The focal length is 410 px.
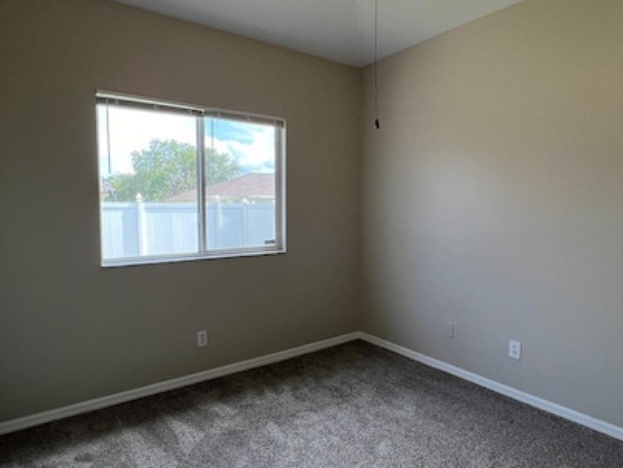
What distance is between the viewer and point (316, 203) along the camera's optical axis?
3681 millimetres

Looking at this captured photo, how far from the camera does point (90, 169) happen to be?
8.51 feet

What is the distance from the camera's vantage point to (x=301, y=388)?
2.97 metres

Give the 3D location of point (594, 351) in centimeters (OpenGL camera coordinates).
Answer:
(167, -69, -244)

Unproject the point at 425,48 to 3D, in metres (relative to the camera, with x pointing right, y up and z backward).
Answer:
(0.90, 1.47, -3.26)

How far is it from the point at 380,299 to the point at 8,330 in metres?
2.77

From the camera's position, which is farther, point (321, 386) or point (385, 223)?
point (385, 223)

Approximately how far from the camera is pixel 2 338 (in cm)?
237

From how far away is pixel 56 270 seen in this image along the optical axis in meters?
2.52

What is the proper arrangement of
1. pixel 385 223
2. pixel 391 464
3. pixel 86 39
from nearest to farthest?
pixel 391 464
pixel 86 39
pixel 385 223

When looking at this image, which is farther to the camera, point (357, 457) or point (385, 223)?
point (385, 223)

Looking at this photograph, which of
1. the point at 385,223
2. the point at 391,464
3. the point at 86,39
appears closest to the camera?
the point at 391,464

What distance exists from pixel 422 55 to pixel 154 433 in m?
3.26

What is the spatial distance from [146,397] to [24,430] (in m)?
0.69

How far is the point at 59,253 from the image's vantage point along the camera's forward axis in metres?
2.53

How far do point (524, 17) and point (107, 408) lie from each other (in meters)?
3.68

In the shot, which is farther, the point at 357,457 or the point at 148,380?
the point at 148,380

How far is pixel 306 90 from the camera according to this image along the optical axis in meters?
3.55

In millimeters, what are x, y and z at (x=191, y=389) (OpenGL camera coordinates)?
(-851, -1104, -2948)

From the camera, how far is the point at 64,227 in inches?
99.7

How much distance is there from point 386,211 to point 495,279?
1.13 meters

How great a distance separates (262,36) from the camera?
318 centimetres

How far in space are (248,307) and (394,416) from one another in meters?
1.38
